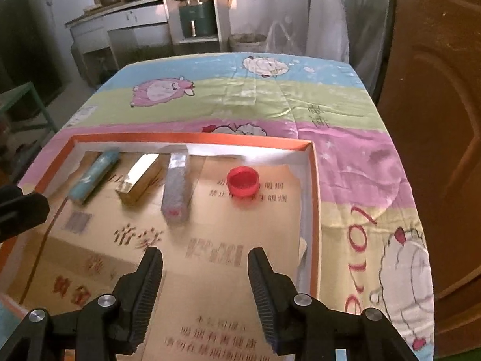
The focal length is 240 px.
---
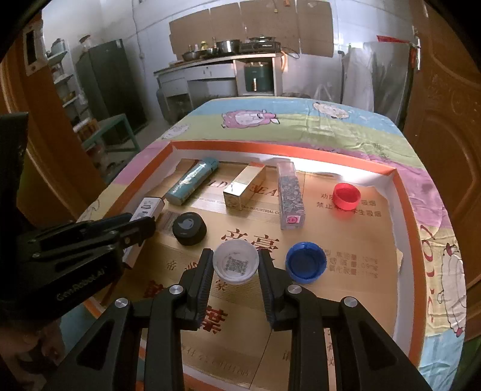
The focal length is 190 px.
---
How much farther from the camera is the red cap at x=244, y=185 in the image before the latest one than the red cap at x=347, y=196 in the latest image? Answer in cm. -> 6
